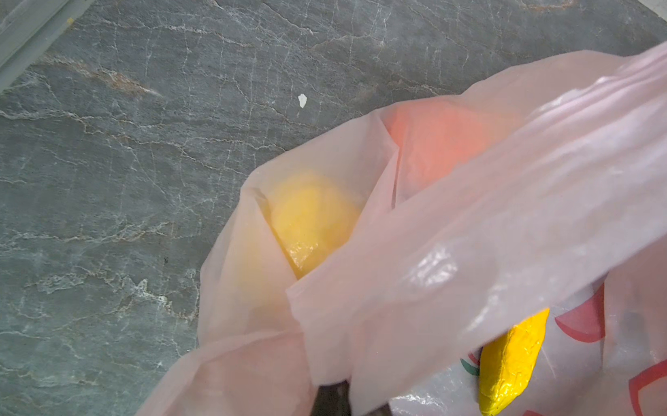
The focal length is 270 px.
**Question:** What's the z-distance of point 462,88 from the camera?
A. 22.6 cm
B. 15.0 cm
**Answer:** A. 22.6 cm

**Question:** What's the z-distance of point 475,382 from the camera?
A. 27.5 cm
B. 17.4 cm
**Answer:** B. 17.4 cm

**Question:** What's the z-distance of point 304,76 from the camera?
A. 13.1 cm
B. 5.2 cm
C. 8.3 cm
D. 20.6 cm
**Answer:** D. 20.6 cm

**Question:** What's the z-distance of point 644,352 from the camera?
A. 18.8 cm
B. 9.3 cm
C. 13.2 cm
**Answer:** A. 18.8 cm

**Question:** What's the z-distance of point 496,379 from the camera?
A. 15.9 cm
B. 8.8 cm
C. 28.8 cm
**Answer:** A. 15.9 cm

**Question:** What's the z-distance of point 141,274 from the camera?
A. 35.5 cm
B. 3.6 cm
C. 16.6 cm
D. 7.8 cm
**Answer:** C. 16.6 cm

